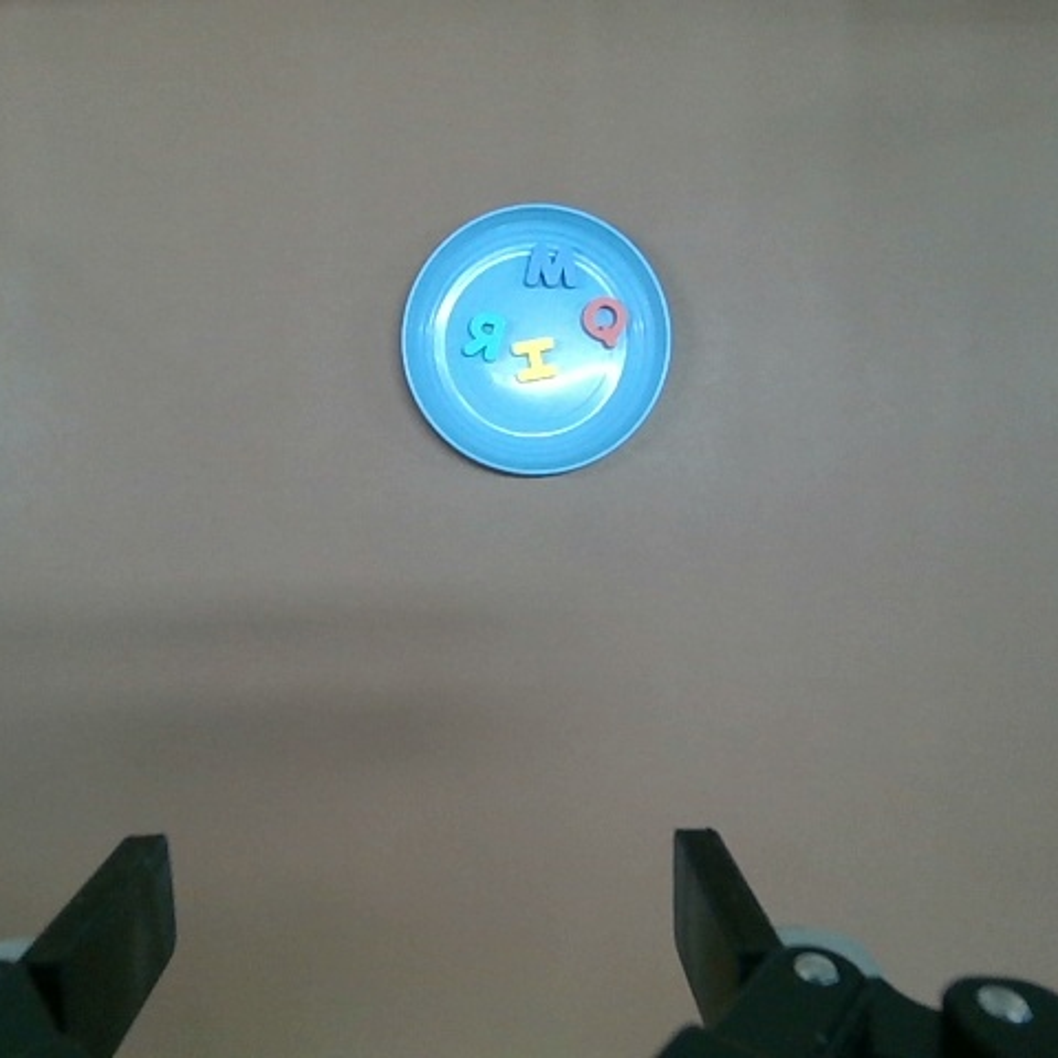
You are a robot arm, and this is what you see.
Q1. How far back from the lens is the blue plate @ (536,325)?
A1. Approximately 643 mm

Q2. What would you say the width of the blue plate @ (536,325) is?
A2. Approximately 197 mm

